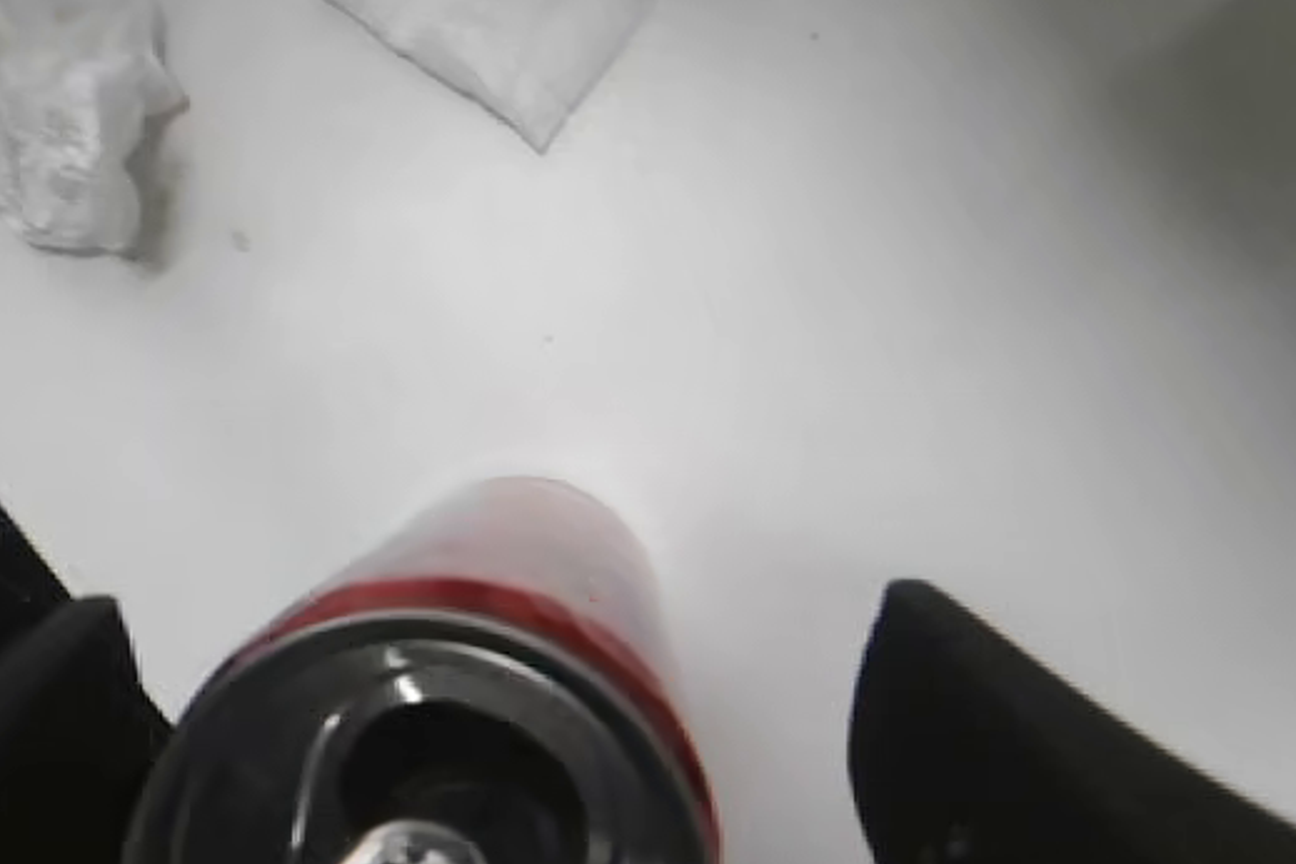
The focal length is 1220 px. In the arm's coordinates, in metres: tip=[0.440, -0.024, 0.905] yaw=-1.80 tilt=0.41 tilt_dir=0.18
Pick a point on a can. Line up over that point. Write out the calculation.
Can: pixel (423, 845)
Where the gripper would land: (503, 693)
Error right in the picture ~ 0.000 m
Error up in the picture ~ -0.001 m
Picture right, in the arm's axes = (cos(yaw), sin(yaw)) = (cos(-1.80), sin(-1.80)) = (-0.227, -0.974)
Picture up, in the arm's axes = (-sin(yaw), cos(yaw)) = (0.974, -0.227)
Move = error right * picture right + error up * picture up = 0.000 * (-0.227, -0.974) + (-0.001) * (0.974, -0.227) = (-0.001, 0.000) m
New position = tip + move = (0.440, -0.024) + (-0.001, 0.000) = (0.439, -0.024) m
Distance to move = sqrt((-0.001)**2 + 0.000**2) = 0.001 m
Lined up to begin with (within 0.02 m)? 0.001 < 0.02, so yes
